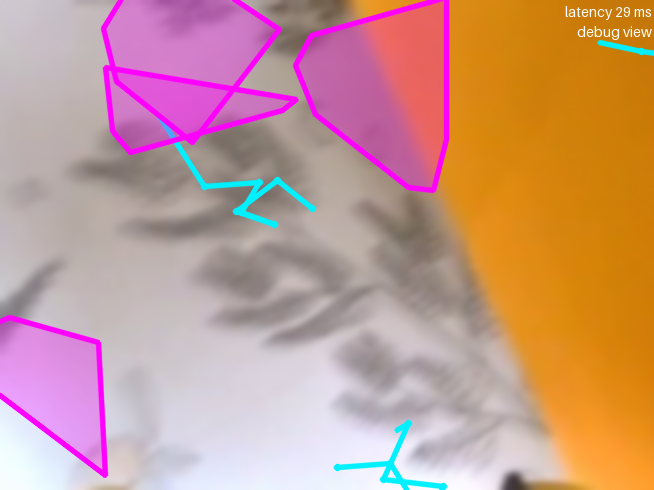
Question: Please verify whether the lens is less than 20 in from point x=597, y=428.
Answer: yes

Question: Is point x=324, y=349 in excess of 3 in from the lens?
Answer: yes

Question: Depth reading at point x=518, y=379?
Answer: 6.5 in

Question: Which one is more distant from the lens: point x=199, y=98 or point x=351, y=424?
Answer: point x=351, y=424

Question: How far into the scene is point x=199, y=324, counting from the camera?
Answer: 5.4 in

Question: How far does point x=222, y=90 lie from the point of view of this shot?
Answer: 5.1 in

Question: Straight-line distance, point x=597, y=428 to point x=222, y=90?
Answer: 3.3 in

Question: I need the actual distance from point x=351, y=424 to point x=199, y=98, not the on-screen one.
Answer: 2.2 in

